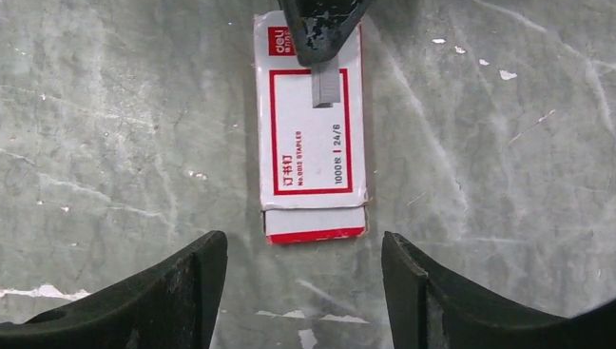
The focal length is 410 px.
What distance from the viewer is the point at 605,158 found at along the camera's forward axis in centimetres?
16.2

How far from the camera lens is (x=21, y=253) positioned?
0.15 metres

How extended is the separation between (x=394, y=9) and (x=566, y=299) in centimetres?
13.3

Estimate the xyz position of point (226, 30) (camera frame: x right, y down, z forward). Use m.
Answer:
(-0.031, -0.054, 0.158)

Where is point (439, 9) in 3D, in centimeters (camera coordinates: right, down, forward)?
(5.2, -6.4, 16.2)

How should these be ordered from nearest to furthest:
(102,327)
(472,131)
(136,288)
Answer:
(102,327)
(136,288)
(472,131)

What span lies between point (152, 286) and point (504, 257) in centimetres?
13.0

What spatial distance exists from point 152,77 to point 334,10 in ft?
0.24

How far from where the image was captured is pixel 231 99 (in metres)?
0.16

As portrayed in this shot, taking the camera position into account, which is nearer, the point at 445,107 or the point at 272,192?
the point at 272,192

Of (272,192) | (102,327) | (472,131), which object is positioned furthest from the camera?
(472,131)

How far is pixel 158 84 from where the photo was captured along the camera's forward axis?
0.16 m

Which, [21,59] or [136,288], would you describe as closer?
[136,288]

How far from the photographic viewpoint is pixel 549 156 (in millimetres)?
161

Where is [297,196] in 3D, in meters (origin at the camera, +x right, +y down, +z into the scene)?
(-0.004, 0.008, 0.140)

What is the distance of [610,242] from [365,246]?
0.328ft

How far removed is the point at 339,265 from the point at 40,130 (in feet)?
0.40

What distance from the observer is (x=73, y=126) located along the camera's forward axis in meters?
0.15

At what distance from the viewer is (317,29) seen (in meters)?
0.13

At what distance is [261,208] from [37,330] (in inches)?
3.37

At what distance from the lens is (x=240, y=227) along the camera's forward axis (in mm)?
155

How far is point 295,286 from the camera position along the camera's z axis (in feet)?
0.51

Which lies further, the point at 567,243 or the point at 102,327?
the point at 567,243
